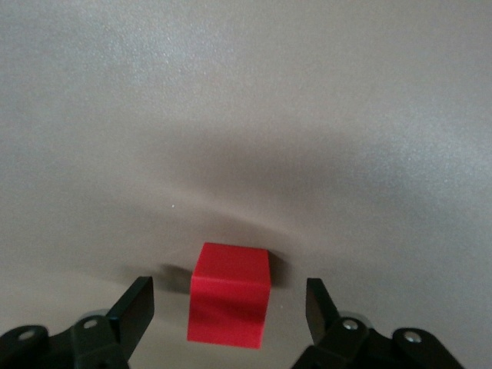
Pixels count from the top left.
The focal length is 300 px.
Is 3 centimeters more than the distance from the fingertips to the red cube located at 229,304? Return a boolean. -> false
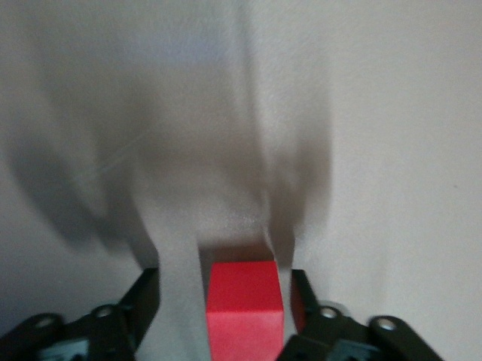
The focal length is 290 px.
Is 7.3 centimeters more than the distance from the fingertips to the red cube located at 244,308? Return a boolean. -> true
